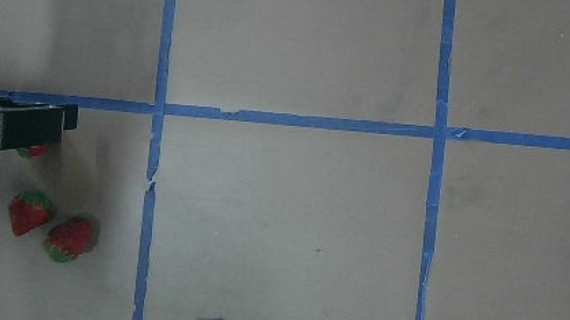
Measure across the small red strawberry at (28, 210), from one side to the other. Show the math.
Actual size ≈ 3.0 cm
Edges: (21, 195), (36, 226)
Size in the image = √((36 - 21)² + (226 - 195)²) = 34 px
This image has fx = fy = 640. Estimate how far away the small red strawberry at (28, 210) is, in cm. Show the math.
Depth = focal length × actual size / size in the image = 640 × 3.0 / 34 = 56.5 cm
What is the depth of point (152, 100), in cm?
55.5
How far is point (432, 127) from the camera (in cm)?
53.7
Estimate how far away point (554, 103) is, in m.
0.529
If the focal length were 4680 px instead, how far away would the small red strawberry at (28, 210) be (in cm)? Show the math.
Depth = focal length × actual size / size in the image = 4680 × 3.0 / 34 = 412.9 cm
